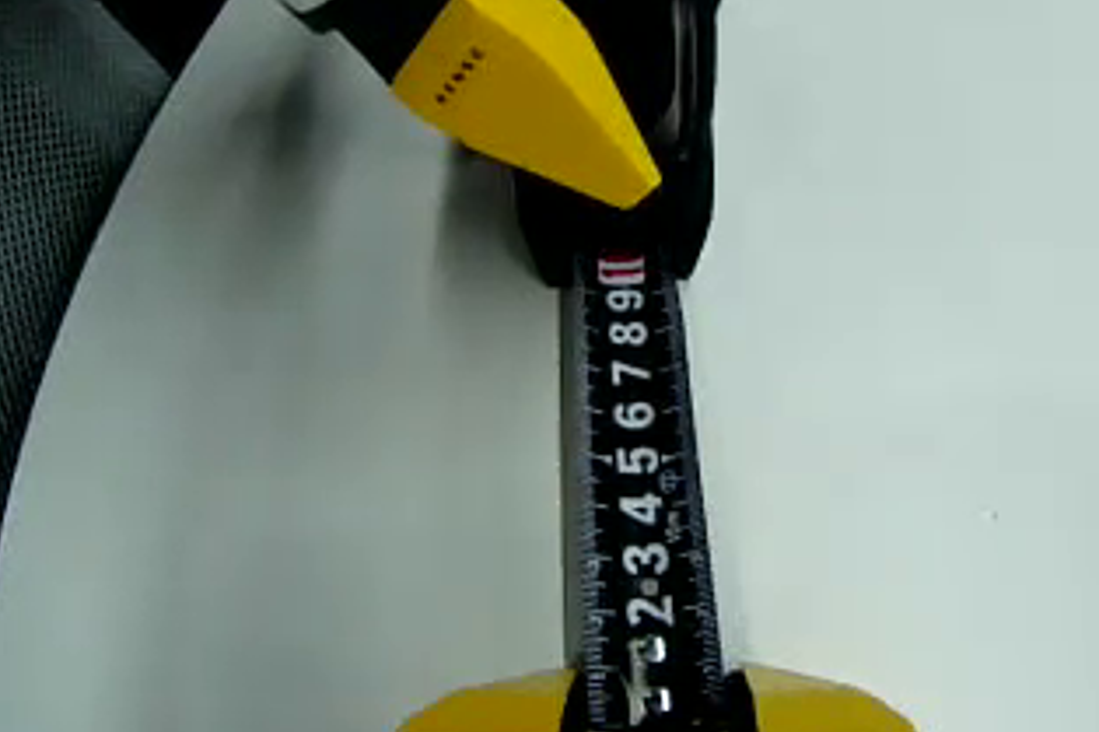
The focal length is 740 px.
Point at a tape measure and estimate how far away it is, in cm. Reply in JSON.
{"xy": [649, 635], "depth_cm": 11.7}
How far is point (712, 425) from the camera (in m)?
0.154
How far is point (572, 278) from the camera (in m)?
0.166
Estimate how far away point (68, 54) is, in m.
0.209
